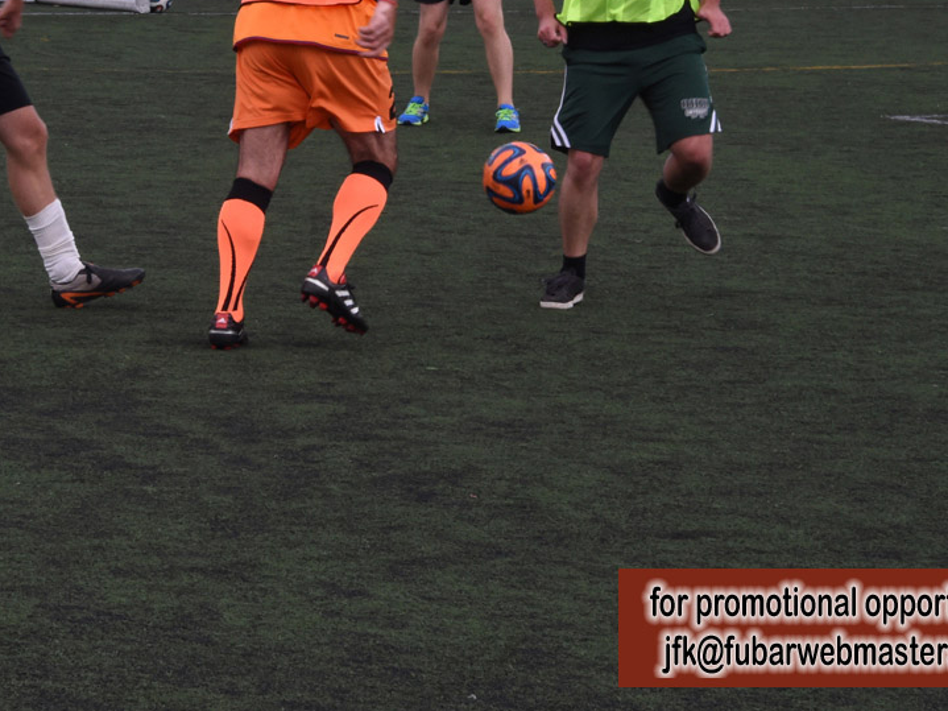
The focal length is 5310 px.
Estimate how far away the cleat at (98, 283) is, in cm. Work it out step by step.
Edge pixels: (53, 301), (143, 269)
True size ~ 29.3 cm
Apparent size = sqrt((143 - 53)**2 + (301 - 269)**2) = 96 px
Distance from the camera = focal length * true size / apparent size = 5310 * 29.3 / 96 = 1620.7 cm
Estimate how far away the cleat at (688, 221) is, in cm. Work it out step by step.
Edge pixels: (661, 180), (715, 253)
True size ~ 28.2 cm
Apparent size = sqrt((715 - 661)**2 + (253 - 180)**2) = 91 px
Distance from the camera = focal length * true size / apparent size = 5310 * 28.2 / 91 = 1645.5 cm
